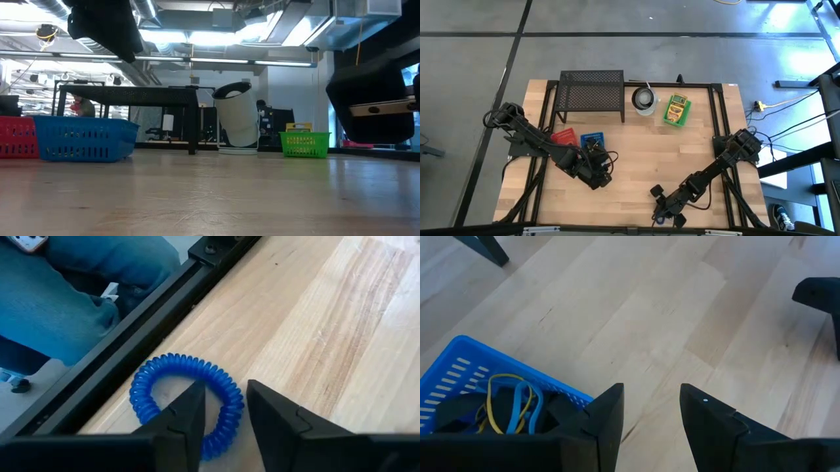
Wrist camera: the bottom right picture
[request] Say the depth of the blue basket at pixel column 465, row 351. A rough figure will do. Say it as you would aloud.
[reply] twenty centimetres
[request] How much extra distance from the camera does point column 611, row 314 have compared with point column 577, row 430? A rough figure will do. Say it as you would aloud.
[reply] twenty-one centimetres
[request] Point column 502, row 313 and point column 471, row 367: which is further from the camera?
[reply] point column 502, row 313
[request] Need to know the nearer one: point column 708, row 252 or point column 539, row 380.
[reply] point column 539, row 380
